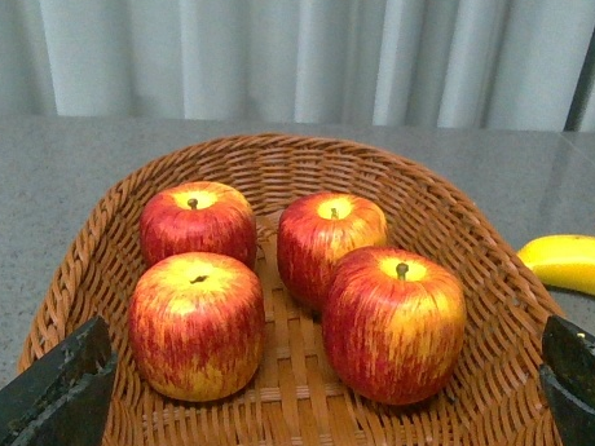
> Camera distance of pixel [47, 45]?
about 24.4 inches
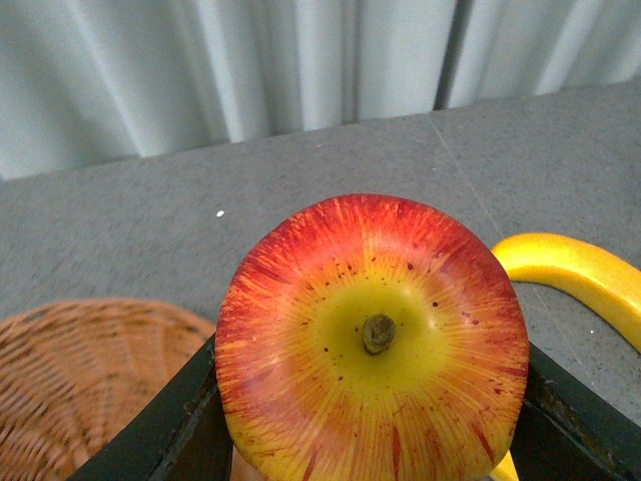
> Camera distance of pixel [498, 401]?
about 2.8 inches
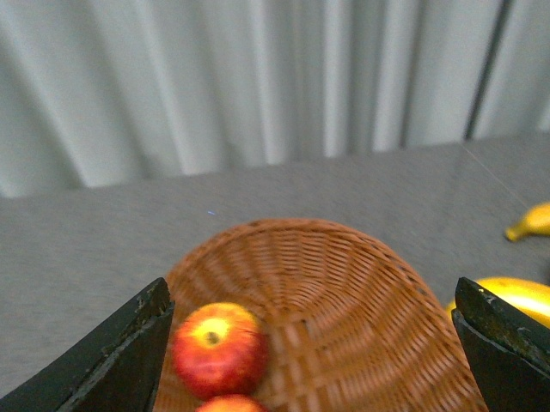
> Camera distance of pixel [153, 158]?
about 23.5 inches
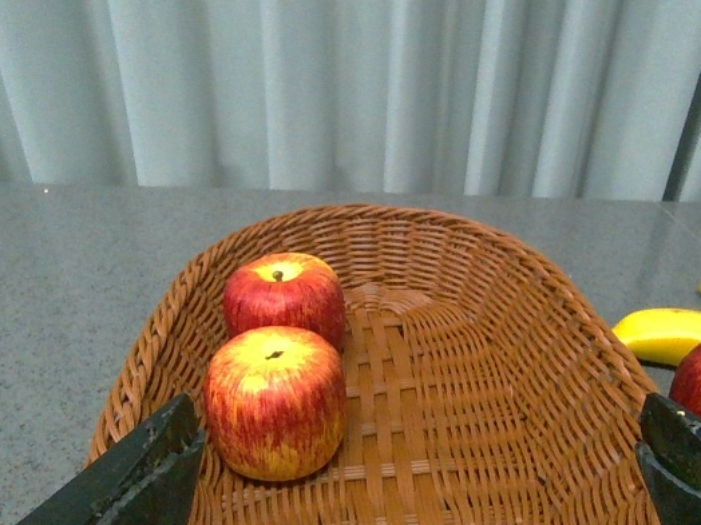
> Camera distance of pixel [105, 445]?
about 8.0 inches
